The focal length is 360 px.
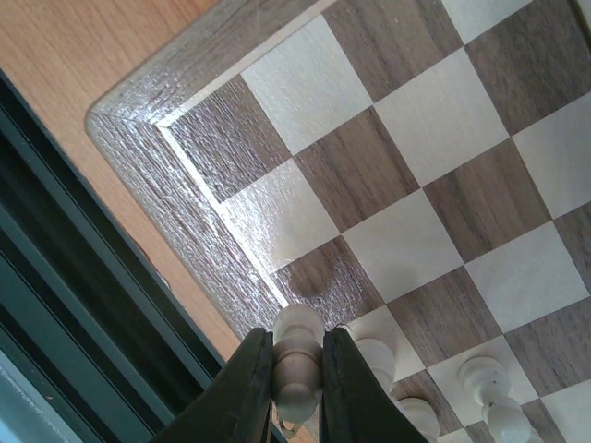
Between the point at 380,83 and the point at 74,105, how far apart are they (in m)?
0.122

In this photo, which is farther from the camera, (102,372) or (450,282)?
(102,372)

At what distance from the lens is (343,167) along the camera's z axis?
0.384 feet

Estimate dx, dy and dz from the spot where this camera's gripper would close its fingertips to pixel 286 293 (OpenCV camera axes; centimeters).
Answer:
(-0.4, -0.8, 3.6)

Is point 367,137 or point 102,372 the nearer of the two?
point 367,137

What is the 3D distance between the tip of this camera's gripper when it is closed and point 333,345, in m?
0.021

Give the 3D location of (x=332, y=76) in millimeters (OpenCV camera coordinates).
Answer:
(11, -44, 110)

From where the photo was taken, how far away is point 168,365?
192mm

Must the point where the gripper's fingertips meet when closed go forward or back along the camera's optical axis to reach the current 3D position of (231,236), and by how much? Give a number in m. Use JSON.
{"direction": "forward", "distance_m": 0.033}

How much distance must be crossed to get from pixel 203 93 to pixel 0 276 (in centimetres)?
14.3

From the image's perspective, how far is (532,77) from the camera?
0.104m

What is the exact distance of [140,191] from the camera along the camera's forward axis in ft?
0.417

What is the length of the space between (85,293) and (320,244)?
0.411 feet

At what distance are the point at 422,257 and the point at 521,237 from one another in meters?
0.032

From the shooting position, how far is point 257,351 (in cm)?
7.3

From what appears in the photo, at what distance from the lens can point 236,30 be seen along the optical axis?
0.359 feet

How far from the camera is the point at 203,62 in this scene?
0.113 m

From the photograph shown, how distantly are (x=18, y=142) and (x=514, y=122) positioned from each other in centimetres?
21.3

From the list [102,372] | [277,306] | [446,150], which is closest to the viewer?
[446,150]

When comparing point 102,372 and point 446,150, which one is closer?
point 446,150

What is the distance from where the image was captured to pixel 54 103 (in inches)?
5.77

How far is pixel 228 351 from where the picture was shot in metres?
0.167

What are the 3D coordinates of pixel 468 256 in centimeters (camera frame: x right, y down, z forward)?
(5.8, 1.2, 12.0)

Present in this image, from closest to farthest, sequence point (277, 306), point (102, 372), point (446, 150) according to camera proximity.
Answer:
point (446, 150) < point (277, 306) < point (102, 372)

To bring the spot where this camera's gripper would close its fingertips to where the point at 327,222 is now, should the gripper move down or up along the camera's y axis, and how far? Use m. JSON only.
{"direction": "up", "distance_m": 0.033}

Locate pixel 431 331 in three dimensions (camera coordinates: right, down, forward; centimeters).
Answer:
(4.9, 4.0, 12.9)
